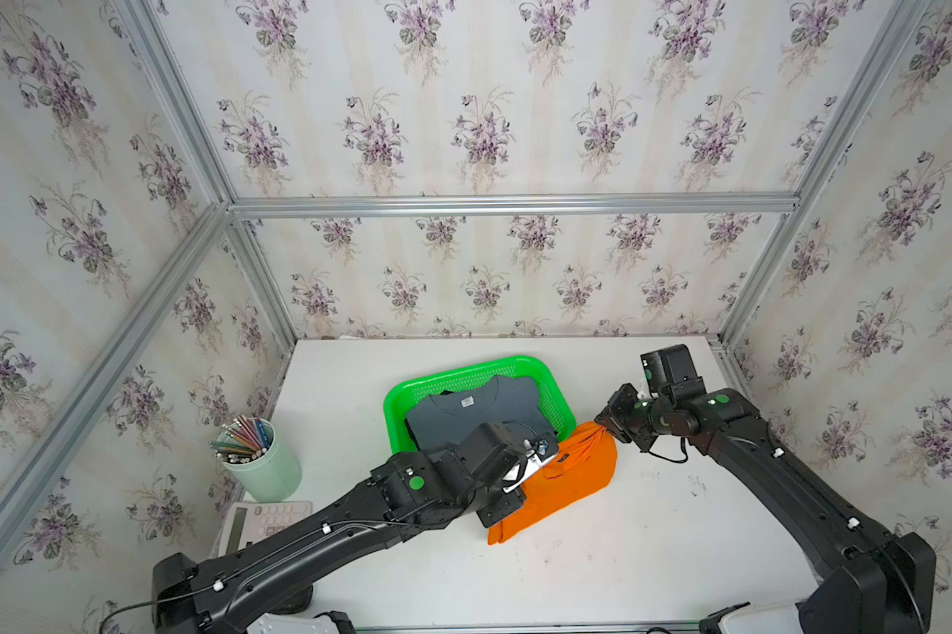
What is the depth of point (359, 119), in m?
0.86
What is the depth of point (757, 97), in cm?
83.9
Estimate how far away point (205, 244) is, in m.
0.85
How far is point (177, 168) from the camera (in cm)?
83.5
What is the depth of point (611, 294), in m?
1.18
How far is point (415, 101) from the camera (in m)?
0.84
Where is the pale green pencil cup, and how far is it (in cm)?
(251, 448), 89.2 cm
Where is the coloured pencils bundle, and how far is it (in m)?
(247, 439), 0.883 m
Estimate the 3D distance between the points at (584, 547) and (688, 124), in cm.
83.5
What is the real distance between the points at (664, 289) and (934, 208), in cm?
52.5
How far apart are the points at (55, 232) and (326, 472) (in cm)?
58.0
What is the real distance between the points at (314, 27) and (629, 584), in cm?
111.0
